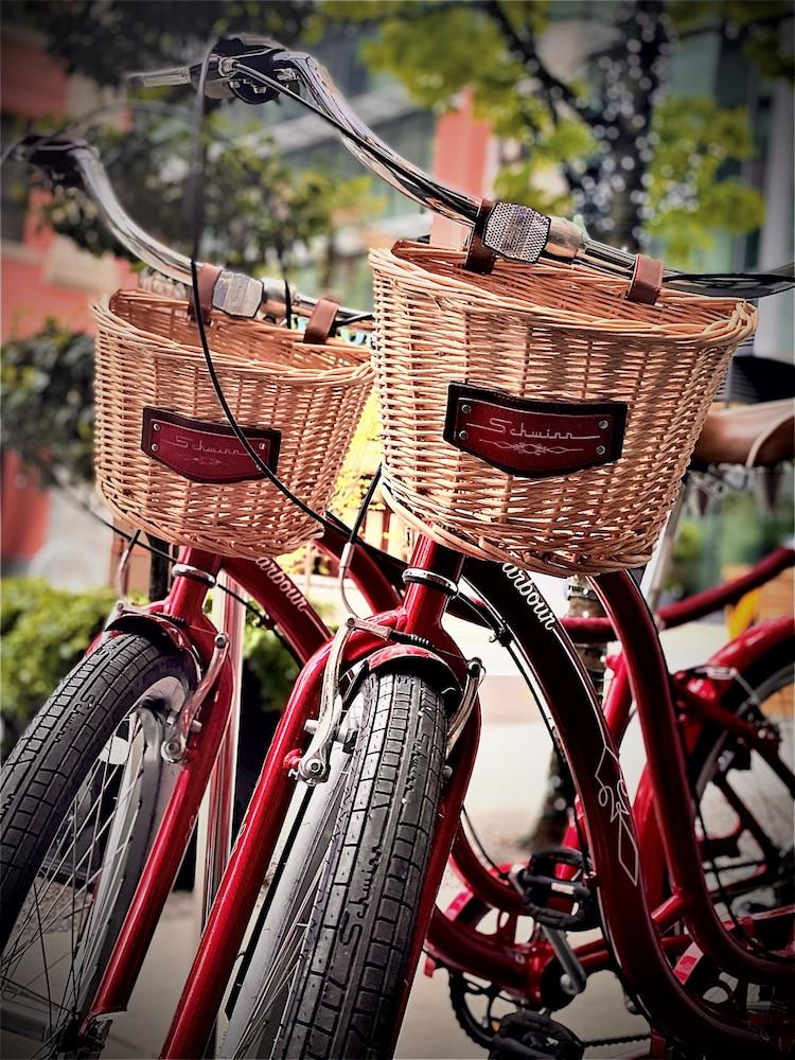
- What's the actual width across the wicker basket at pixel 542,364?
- 28.6 centimetres
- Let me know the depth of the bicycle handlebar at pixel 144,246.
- 185.0 centimetres
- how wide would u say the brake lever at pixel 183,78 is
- 1.7 centimetres
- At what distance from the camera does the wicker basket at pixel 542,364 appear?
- 149.5 centimetres
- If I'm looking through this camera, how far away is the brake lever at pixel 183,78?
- 165.3 centimetres
